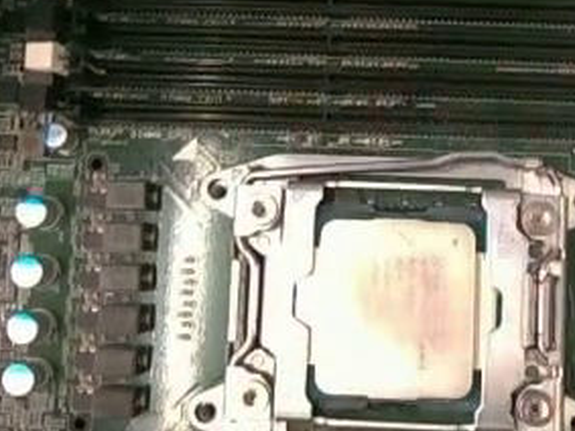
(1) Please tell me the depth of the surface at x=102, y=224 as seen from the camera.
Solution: 8.4 inches.
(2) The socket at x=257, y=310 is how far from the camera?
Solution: 8.0 inches.
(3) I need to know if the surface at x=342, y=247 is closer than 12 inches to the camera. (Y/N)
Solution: Y.
